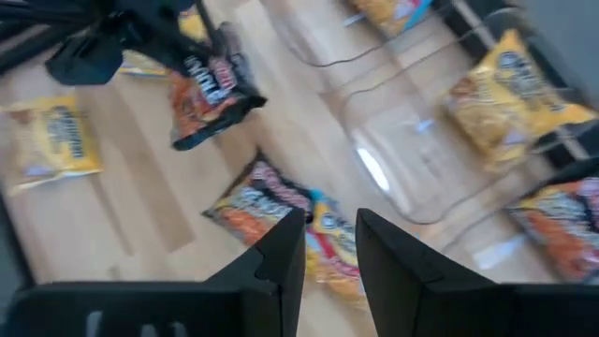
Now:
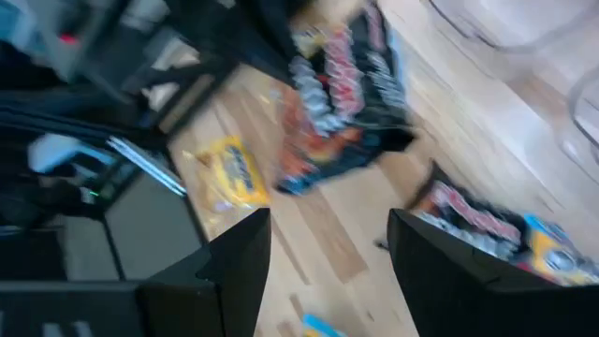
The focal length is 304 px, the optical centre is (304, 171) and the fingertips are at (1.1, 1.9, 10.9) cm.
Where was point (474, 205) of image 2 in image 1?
[283, 182]
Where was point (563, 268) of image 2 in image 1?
[330, 227]
